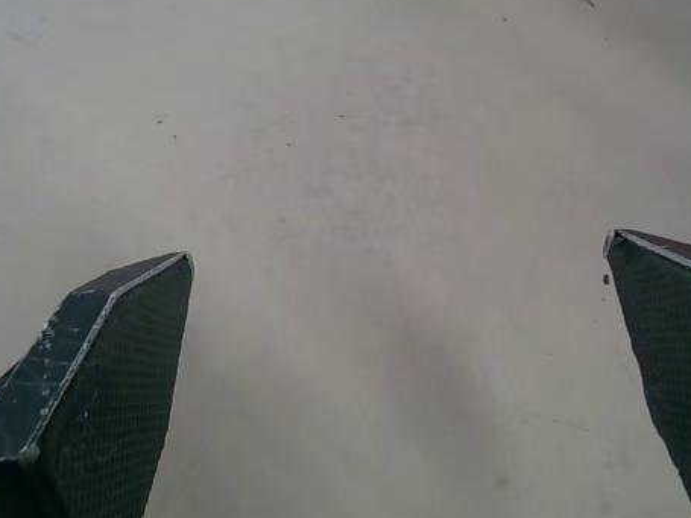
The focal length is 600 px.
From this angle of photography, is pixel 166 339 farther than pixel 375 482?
No

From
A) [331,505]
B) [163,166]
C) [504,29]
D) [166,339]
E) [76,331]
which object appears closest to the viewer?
[76,331]

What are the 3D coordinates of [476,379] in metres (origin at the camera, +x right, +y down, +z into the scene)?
(0.034, 0.031, 0.156)

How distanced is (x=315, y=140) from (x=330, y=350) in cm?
7.6

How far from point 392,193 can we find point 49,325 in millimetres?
132

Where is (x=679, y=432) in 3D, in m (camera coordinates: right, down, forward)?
(0.045, 0.023, 0.081)

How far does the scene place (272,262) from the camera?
6.59 inches

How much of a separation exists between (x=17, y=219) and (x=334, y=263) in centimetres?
8.7

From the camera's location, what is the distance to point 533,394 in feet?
0.508

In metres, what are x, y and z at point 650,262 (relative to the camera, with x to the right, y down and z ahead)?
(0.044, 0.000, 0.087)

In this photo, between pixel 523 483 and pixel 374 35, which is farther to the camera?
pixel 374 35

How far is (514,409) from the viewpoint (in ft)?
0.499

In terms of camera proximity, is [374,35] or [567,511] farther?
[374,35]

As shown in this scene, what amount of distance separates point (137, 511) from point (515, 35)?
9.16 inches

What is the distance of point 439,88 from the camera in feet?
0.725

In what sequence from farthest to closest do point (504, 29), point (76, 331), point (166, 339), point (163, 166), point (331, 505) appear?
point (504, 29) > point (163, 166) > point (331, 505) > point (166, 339) > point (76, 331)

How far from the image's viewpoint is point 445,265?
0.578 feet

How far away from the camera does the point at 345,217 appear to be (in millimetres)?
180

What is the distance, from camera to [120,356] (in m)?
0.072

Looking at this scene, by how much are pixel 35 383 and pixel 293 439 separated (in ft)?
0.274

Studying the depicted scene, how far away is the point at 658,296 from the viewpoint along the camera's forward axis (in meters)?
0.086

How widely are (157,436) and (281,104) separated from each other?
14.3 centimetres

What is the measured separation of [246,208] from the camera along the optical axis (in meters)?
0.176
